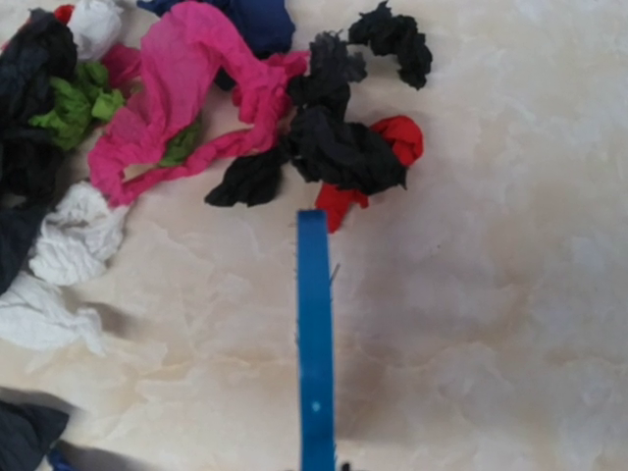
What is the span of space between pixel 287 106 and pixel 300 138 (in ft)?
0.107

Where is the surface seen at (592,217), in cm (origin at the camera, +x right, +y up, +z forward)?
(13.8, 0.9, 22.5)

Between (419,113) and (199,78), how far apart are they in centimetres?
10.8

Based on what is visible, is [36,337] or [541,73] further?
[541,73]

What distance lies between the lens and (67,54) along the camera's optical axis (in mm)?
204

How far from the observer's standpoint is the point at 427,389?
0.682 ft

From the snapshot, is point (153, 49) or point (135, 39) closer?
point (153, 49)

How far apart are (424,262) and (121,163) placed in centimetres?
13.8

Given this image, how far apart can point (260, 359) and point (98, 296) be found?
0.080 metres

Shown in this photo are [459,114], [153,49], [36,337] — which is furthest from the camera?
[459,114]

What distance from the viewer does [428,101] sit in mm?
239

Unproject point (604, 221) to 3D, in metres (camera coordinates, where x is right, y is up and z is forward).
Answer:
(0.145, 0.007, 0.225)

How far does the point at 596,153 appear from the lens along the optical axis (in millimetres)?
233

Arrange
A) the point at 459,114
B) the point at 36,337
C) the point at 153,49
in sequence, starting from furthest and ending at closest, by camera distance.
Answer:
the point at 459,114 > the point at 36,337 > the point at 153,49

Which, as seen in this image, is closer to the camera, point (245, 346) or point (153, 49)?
point (153, 49)

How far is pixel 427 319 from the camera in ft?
0.705

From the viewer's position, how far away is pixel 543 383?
0.681 feet

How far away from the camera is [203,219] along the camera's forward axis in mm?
226

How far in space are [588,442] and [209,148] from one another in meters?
0.218

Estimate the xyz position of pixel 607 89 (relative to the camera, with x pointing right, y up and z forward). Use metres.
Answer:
(0.162, 0.079, 0.241)

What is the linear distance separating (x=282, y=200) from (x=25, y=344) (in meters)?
0.137

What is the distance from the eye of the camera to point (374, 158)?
7.93 inches

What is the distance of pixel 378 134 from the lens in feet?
0.663
